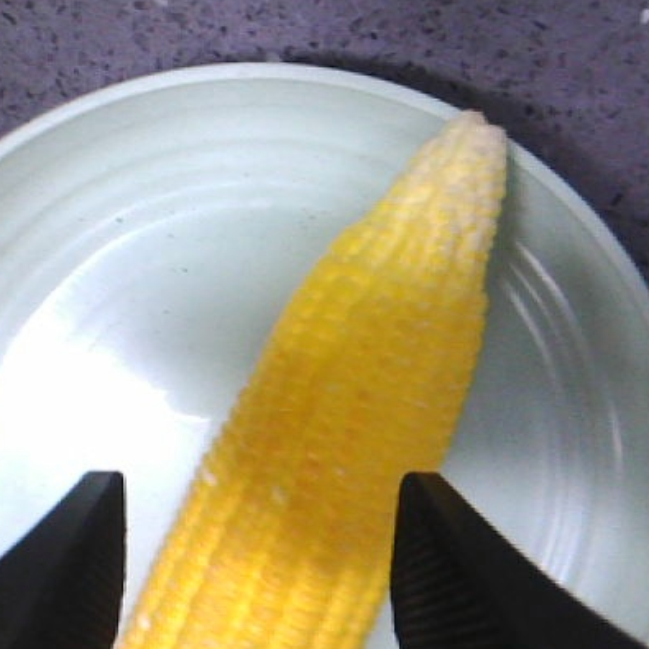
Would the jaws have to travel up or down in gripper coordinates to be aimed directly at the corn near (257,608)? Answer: down
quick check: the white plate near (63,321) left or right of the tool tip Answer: left
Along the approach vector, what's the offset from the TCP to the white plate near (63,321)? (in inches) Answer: 3.3 in
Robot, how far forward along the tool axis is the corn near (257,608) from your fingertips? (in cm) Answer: 3.8 cm
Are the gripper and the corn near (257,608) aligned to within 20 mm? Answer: no
